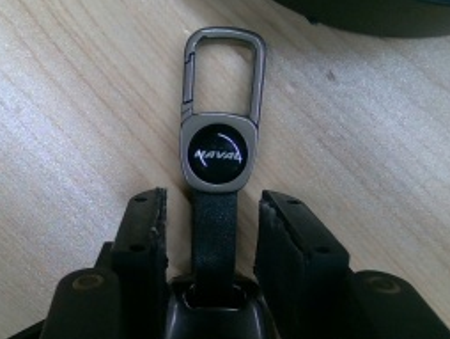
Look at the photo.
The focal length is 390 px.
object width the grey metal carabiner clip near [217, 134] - 2.1 centimetres
